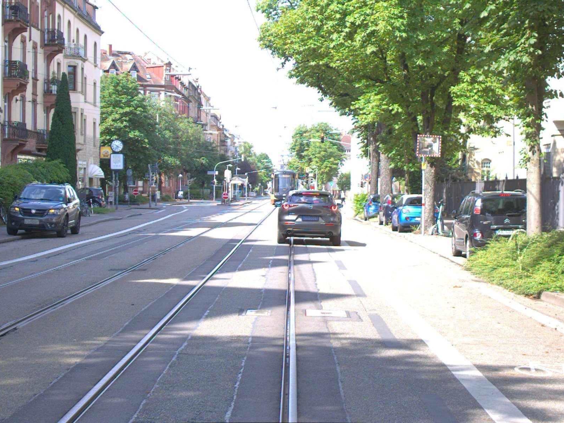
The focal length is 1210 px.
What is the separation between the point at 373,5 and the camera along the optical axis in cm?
4141

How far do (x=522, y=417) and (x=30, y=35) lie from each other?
69.8 meters

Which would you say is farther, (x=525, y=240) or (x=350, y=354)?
(x=525, y=240)

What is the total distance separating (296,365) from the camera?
1084 cm

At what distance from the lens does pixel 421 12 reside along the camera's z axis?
128 ft

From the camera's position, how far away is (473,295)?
19.2m

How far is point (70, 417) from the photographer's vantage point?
8.14m

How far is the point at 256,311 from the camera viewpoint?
15283 mm

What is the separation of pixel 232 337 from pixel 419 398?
3.85 metres

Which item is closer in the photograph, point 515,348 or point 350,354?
point 350,354

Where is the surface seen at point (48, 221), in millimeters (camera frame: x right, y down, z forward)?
(-7238, 314, 37332)

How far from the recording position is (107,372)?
10.1 m

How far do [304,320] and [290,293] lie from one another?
3.79 m

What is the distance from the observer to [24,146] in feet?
241

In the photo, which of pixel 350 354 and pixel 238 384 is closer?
pixel 238 384

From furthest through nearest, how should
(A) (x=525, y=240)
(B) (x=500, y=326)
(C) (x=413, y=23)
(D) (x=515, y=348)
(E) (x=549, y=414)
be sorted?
(C) (x=413, y=23), (A) (x=525, y=240), (B) (x=500, y=326), (D) (x=515, y=348), (E) (x=549, y=414)

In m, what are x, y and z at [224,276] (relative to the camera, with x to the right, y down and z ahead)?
(-0.99, 1.12, 20.87)

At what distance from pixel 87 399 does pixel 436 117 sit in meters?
35.1

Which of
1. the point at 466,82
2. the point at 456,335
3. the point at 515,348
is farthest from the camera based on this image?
the point at 466,82

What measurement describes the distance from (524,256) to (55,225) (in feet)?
62.6

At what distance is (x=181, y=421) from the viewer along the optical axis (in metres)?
8.05

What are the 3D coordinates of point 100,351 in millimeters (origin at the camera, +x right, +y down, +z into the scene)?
(-1701, 1301, 11283)

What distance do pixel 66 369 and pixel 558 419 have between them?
4076 millimetres
